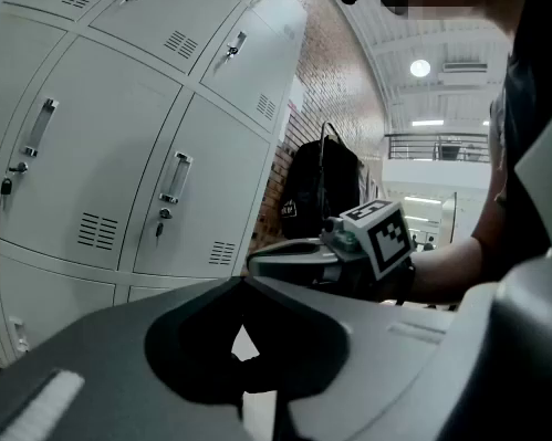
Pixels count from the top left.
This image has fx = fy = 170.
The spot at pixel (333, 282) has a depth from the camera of 18 centimetres.
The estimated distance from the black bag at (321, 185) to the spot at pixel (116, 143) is 110 centimetres.
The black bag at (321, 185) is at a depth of 112 centimetres.
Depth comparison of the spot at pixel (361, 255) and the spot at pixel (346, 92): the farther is the spot at pixel (346, 92).
